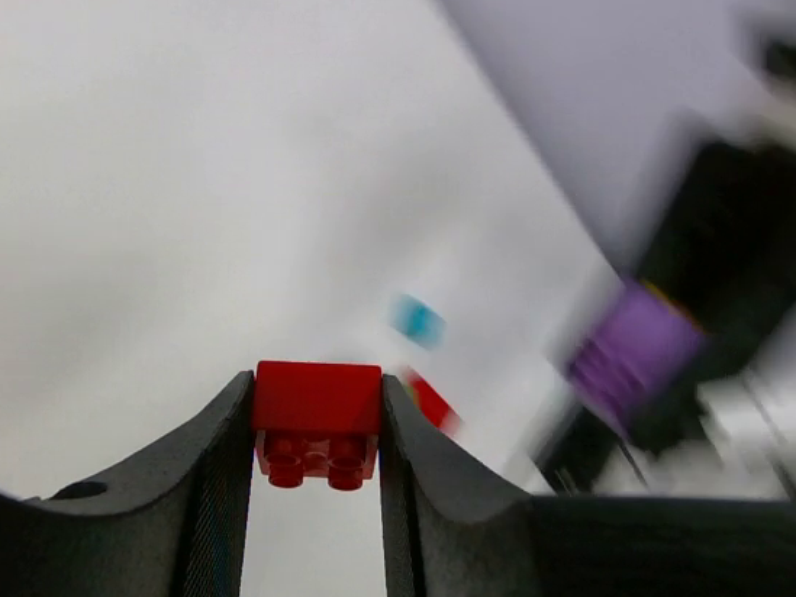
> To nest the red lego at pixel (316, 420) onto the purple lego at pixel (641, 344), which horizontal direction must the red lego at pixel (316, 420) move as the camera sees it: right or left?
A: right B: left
A
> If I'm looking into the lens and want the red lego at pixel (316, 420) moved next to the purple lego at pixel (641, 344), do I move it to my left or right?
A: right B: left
B
